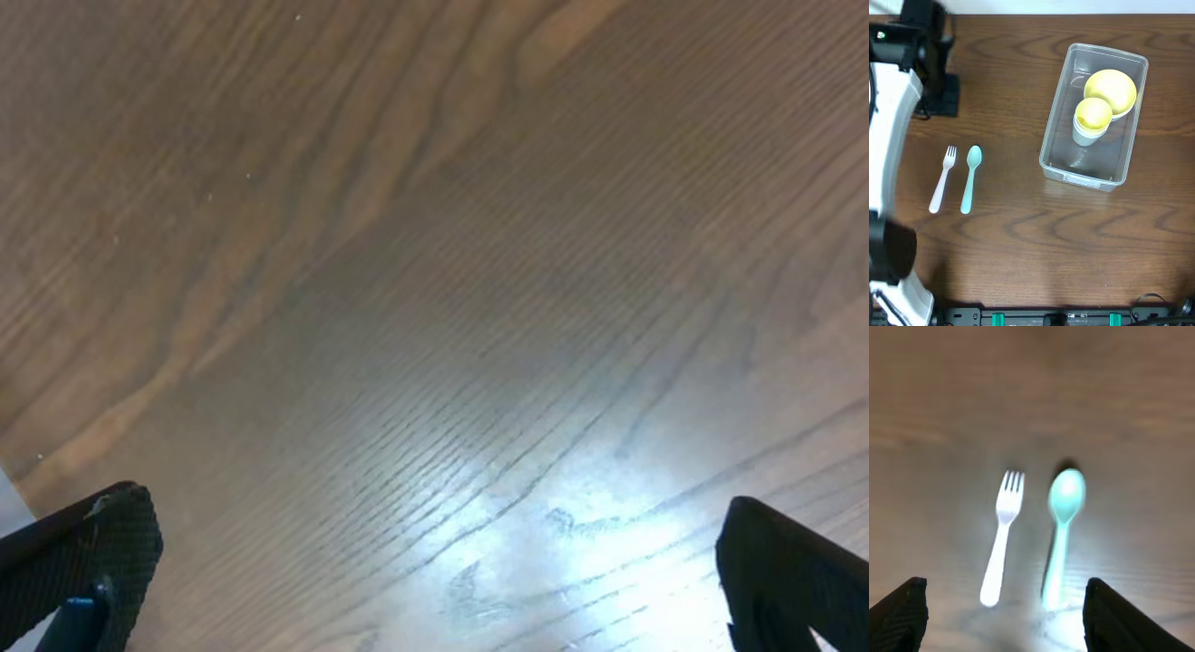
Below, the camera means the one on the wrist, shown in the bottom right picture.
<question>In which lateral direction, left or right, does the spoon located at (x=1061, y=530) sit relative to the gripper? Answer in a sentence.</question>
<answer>Relative to the end effector, the spoon located at (x=1061, y=530) falls on the right.</answer>
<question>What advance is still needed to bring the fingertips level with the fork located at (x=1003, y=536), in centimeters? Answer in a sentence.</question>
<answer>The forward distance from the fingertips along the approach axis to the fork located at (x=1003, y=536) is 18.8 cm.</answer>
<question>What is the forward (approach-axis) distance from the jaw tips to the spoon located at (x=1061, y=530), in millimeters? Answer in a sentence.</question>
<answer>Along the gripper's pointing direction, the spoon located at (x=1061, y=530) lies ahead of the fingertips by 183 mm.</answer>
